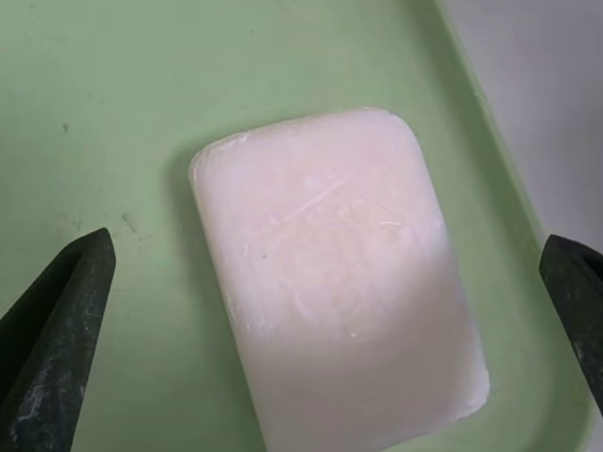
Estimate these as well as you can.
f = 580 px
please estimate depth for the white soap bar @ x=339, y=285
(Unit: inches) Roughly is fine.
That's 6in.
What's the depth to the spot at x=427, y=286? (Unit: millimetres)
I'd estimate 145mm.
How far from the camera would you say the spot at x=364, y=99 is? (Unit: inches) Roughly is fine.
Approximately 7in.
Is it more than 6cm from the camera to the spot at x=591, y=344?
Yes
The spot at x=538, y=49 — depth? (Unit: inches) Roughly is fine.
Approximately 8in.
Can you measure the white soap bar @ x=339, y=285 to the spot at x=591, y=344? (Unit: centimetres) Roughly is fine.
The distance is about 6cm.
